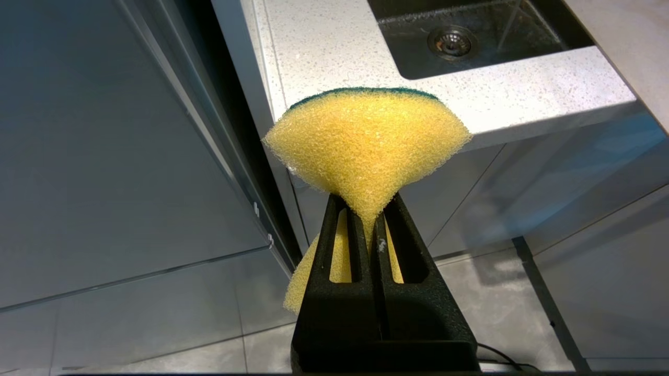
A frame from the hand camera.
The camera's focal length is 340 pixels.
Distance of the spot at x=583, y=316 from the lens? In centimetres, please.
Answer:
It's about 93.7 centimetres away.
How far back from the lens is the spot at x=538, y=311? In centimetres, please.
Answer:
Roughly 110.8 centimetres from the viewpoint.
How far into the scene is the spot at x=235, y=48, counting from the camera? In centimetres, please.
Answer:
23.7 centimetres from the camera.
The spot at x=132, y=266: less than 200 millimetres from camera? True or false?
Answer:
False.
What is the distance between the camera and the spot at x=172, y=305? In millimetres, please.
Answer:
530 millimetres from the camera.
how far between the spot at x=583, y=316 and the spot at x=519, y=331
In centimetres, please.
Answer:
Estimated: 20.3 centimetres.
